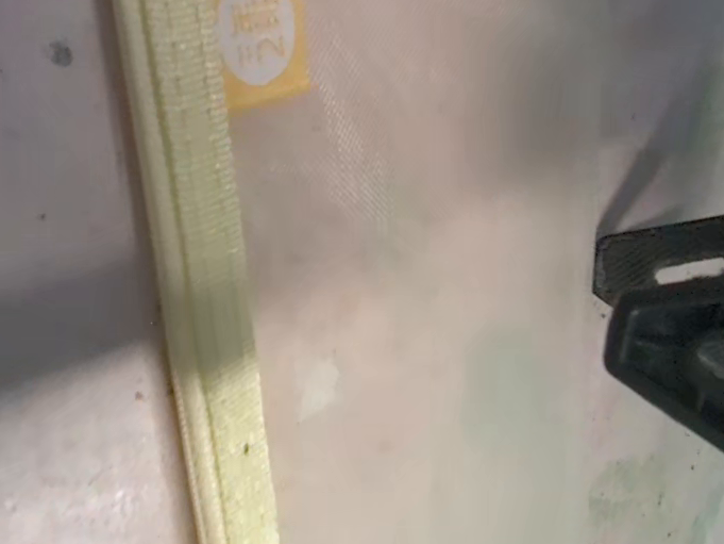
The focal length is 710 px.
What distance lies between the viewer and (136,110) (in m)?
0.099

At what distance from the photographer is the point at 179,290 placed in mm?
109

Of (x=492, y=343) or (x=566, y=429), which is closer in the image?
(x=492, y=343)

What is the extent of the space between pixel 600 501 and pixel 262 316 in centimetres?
15.7

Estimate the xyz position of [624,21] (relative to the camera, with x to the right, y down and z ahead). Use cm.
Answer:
(6.6, -5.9, 18.3)

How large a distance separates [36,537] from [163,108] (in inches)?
2.41

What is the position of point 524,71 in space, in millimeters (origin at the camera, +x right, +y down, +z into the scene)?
(35, -41, 158)

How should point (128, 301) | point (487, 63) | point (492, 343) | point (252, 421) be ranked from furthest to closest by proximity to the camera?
point (492, 343), point (487, 63), point (252, 421), point (128, 301)

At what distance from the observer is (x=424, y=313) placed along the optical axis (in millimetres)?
153

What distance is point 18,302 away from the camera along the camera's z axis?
9.4 centimetres

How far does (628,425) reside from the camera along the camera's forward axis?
239 mm

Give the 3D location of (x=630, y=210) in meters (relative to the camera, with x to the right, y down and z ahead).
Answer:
(0.075, -0.017, 0.208)

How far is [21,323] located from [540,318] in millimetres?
129

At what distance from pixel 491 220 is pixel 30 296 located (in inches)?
3.98

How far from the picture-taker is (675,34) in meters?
0.203

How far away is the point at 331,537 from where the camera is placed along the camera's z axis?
0.149m

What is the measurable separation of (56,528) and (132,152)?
53 mm

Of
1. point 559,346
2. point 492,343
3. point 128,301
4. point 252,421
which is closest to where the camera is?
point 128,301

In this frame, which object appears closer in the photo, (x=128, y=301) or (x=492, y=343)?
(x=128, y=301)

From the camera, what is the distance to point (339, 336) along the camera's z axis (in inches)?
5.41

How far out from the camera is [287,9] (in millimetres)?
111

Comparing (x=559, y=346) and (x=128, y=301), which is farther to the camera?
(x=559, y=346)

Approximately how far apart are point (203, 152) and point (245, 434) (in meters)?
0.048
